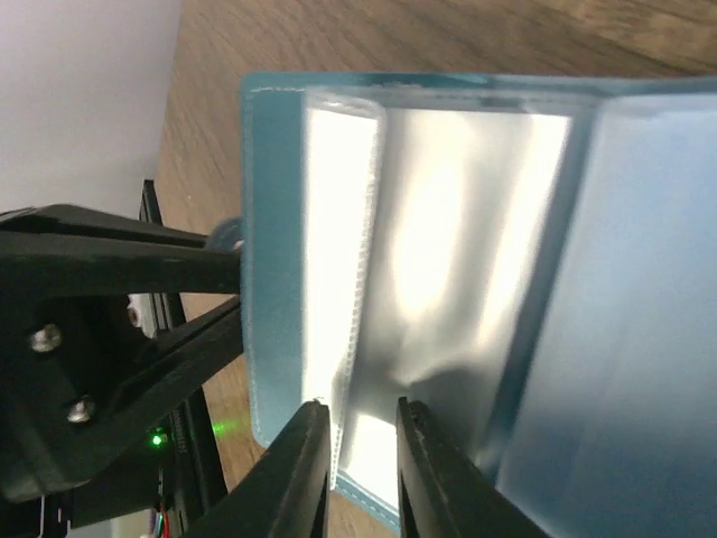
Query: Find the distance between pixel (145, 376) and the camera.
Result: 4.9 inches.
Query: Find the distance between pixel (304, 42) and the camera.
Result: 6.5 inches.
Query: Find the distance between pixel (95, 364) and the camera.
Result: 4.6 inches.
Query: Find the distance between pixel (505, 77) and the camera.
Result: 3.0 inches.
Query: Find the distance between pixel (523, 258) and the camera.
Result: 3.0 inches.
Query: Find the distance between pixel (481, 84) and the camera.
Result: 3.1 inches.
